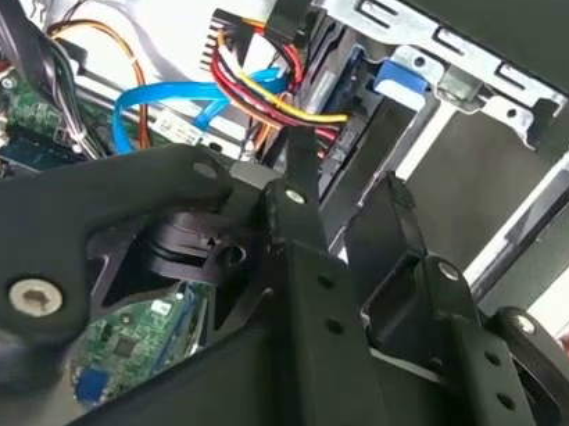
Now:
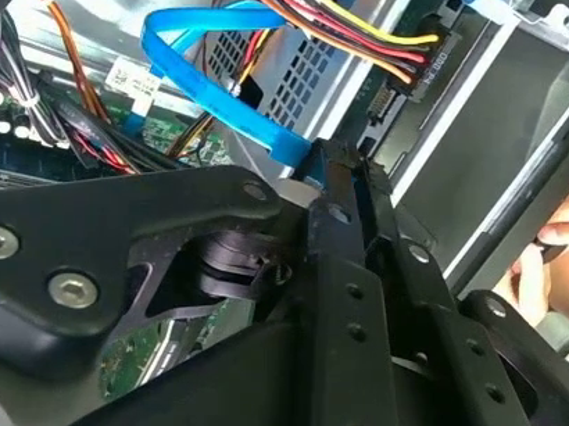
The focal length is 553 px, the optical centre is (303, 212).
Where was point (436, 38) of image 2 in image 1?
[345, 118]
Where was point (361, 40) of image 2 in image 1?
[274, 114]
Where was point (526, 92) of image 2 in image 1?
[507, 184]
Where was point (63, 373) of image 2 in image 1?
on the gripper
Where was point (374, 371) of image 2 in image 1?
on the gripper
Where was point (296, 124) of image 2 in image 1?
hidden
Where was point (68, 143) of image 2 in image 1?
hidden
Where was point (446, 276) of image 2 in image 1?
hidden
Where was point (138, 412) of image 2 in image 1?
on the gripper
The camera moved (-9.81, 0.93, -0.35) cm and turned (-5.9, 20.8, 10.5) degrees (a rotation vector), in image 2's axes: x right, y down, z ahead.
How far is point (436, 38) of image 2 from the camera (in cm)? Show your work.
Same point in image 1: (345, 118)
Lens distortion: small
With the camera's turn undone = (345, 118) rotated by (5.9, -20.8, -10.5) degrees = (114, 65)
Shift in x = 114 − 436 = -322 px
Pixels from centre = 114 − 303 = -189 px
Depth = (focal length × move right − pixels from centre × move ahead) / shift = (553 × (-9.81) − (-189) × (-0.35)) / (-322) = (-5424.93 − 66.15) / (-322) = -5491.08 / (-322) = 17.1 cm
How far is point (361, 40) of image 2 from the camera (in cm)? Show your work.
Same point in image 1: (274, 114)
Lens distortion: small
With the camera's turn undone = (274, 114) rotated by (5.9, -20.8, -10.5) degrees = (30, 69)
Shift in x = 30 − 361 = -331 px
Pixels from centre = 30 − 303 = -273 px
Depth = (focal length × move right − pixels from centre × move ahead) / shift = (553 × (-9.81) − (-273) × (-0.35)) / (-331) = (-5424.93 − 95.55) / (-331) = -5520.48 / (-331) = 16.7 cm
